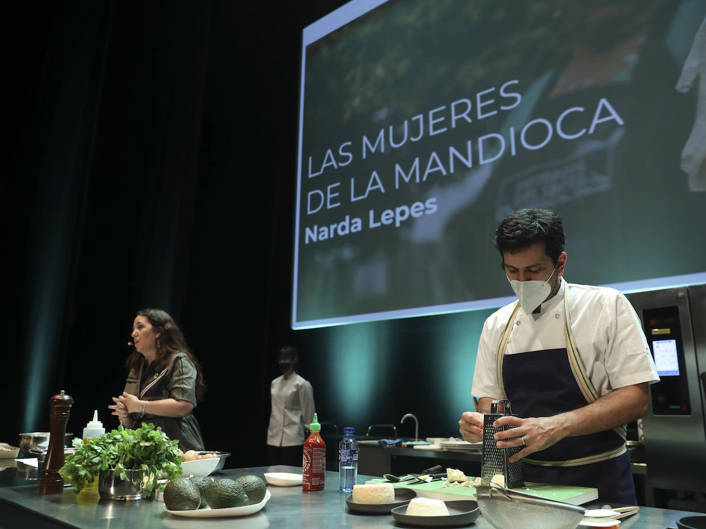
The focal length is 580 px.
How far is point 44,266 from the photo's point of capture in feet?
13.5

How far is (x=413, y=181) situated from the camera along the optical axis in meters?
3.80

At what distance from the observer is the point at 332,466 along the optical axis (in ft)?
14.9

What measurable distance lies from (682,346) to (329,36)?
347 centimetres

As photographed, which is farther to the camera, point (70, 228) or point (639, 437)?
point (70, 228)

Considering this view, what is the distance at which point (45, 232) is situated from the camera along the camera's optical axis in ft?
13.7

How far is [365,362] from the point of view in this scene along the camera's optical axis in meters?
4.42

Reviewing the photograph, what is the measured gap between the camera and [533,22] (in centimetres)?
335

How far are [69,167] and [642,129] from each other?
12.4ft

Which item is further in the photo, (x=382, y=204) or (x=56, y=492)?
(x=382, y=204)

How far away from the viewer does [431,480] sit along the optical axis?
145cm

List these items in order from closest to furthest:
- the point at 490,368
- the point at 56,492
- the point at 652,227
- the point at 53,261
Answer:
the point at 56,492 < the point at 490,368 < the point at 652,227 < the point at 53,261

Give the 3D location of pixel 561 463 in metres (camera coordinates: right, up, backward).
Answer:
(0.53, -0.51, -1.46)

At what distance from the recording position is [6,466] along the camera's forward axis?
6.66 feet

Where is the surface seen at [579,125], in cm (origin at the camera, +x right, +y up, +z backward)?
(120, 74, -306)

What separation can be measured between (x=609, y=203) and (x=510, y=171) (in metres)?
0.59

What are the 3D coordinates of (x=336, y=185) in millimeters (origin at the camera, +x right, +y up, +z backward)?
(-124, 592, -4294)

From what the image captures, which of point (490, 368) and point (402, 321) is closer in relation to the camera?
point (490, 368)

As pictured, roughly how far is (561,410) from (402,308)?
2200mm

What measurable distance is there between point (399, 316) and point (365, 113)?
60.5 inches

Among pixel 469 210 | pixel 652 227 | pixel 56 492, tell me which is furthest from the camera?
pixel 469 210

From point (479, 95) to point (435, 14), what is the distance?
780 mm

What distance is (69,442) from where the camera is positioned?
99.8 inches
